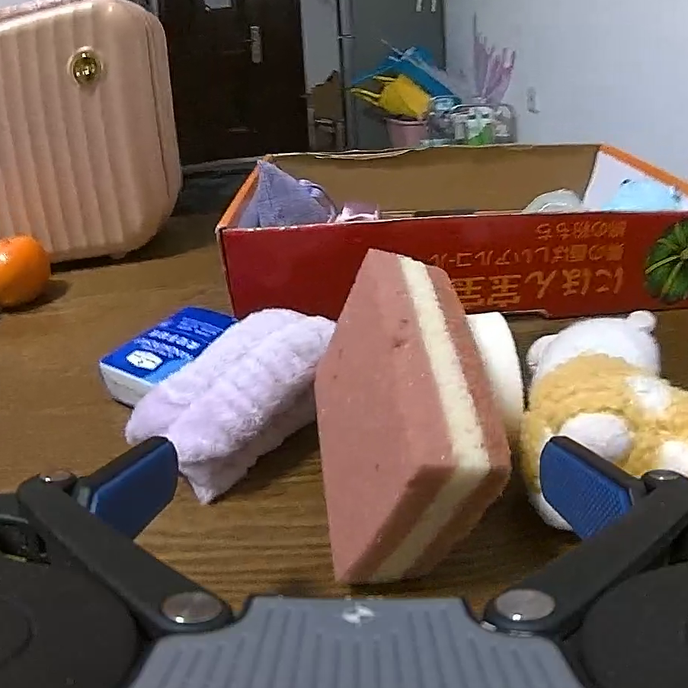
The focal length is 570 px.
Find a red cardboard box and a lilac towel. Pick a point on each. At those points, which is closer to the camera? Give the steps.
Red cardboard box: at (568, 265), depth ≈ 32.8 cm
Lilac towel: at (234, 403), depth ≈ 22.4 cm
Comparison: 22.4 < 32.8
Answer: lilac towel
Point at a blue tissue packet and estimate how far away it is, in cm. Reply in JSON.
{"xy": [179, 337], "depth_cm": 29.5}
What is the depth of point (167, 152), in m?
0.502
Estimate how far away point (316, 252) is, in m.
0.319
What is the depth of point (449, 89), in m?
2.277
